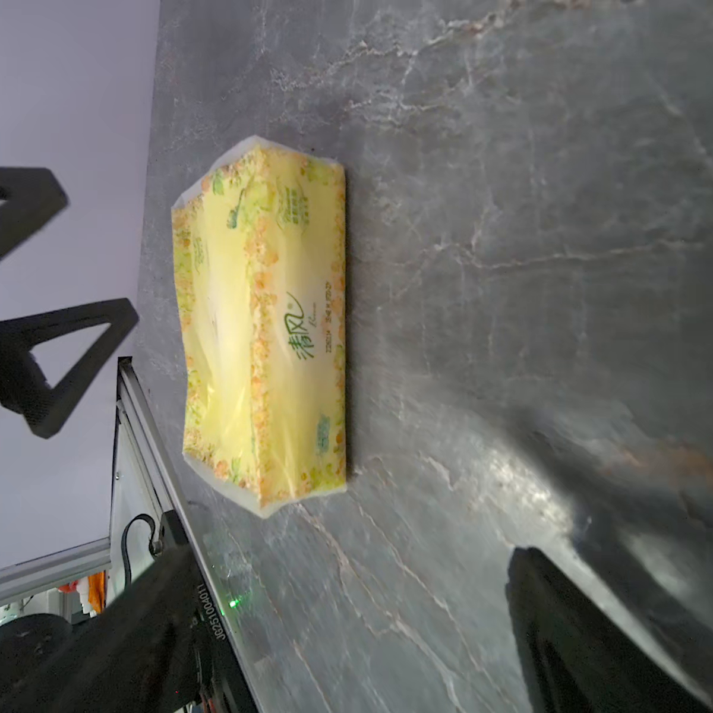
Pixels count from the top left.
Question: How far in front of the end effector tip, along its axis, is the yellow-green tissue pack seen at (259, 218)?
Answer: 3.0 in.

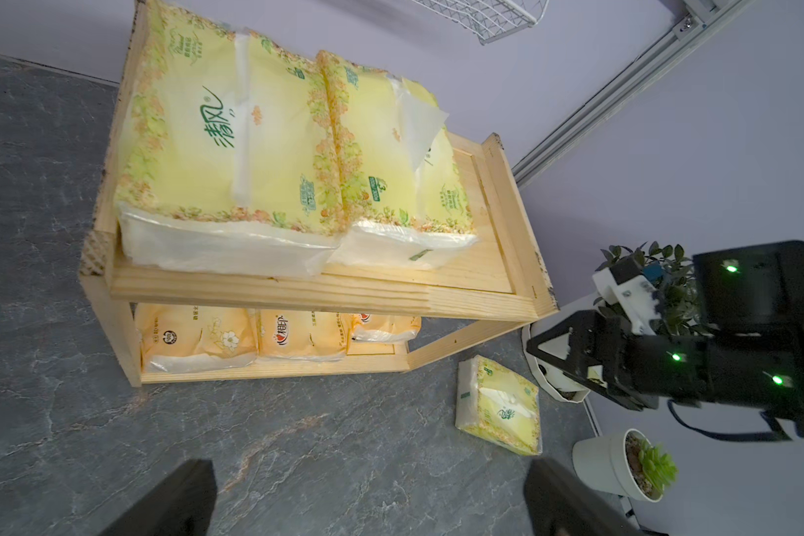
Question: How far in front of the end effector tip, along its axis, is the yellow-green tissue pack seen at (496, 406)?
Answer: 10.7 in.

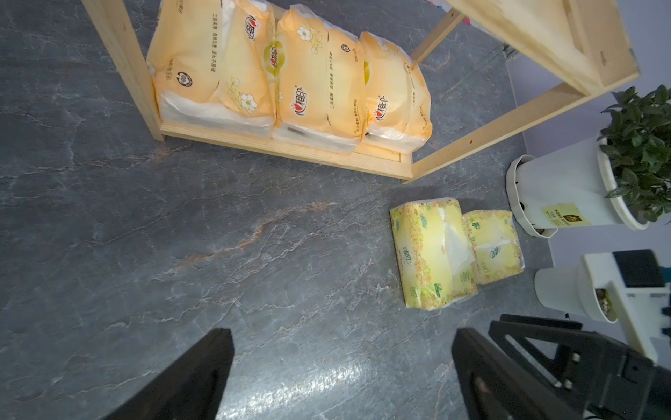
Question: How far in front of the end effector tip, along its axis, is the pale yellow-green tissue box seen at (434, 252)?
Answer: 6.8 in.

